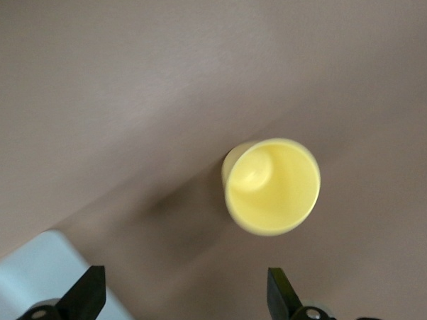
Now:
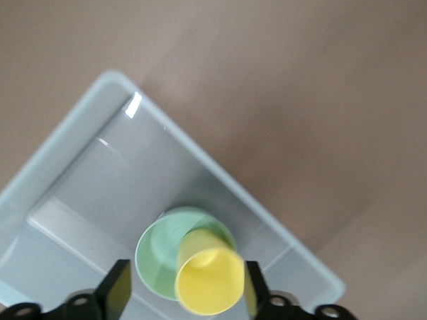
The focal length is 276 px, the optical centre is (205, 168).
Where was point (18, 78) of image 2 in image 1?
out of view
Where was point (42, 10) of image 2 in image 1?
out of view
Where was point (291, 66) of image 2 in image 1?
[227, 237]
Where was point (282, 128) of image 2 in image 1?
[207, 293]
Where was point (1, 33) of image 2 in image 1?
out of view
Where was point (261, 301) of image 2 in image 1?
on the gripper
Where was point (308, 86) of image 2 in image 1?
[242, 259]
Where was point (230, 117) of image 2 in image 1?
[153, 274]
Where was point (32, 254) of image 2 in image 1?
out of view
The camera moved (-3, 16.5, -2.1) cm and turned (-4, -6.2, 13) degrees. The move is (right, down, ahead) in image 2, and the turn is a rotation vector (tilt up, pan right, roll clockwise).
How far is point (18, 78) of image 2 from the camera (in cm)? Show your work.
Same point in image 1: out of view, so can't triangulate
Depth ≈ 30.9 cm
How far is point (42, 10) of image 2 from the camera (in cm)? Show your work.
Same point in image 1: out of view, so can't triangulate
Depth ≈ 29.2 cm
